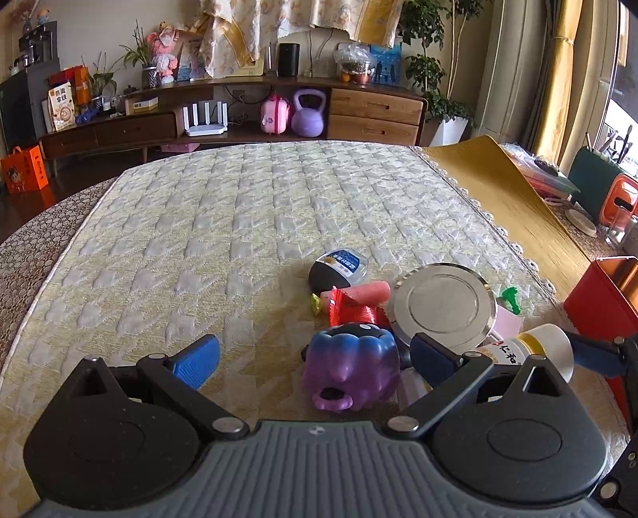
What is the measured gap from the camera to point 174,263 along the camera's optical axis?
0.808ft

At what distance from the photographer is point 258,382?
17.2cm

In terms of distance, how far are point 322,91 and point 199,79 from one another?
737 mm

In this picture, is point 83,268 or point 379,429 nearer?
point 379,429

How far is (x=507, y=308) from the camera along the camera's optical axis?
232mm

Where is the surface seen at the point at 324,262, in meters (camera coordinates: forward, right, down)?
(0.239, 0.007, -0.002)

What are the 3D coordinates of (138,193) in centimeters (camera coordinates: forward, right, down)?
(33.9, -23.5, -9.6)

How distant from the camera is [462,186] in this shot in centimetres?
42.9

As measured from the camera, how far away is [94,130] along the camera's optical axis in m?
1.320

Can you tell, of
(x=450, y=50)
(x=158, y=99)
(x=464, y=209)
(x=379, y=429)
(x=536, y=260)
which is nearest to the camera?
(x=379, y=429)

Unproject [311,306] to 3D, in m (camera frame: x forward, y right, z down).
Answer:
(0.223, -0.003, 0.031)

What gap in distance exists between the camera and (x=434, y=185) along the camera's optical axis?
0.413 metres

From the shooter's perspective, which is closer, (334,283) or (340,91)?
(334,283)

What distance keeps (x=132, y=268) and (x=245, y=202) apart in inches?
5.88

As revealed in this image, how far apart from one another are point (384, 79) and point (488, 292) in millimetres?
1802

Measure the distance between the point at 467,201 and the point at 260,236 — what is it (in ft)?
0.985

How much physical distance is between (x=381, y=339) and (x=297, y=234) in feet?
0.555

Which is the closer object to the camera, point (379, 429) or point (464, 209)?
point (379, 429)

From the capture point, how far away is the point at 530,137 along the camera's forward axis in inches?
47.90

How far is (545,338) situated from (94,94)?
244.6cm

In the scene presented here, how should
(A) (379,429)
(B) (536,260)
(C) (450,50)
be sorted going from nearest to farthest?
(A) (379,429) < (B) (536,260) < (C) (450,50)

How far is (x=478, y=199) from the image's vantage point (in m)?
0.400

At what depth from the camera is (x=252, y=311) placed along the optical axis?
21.5cm
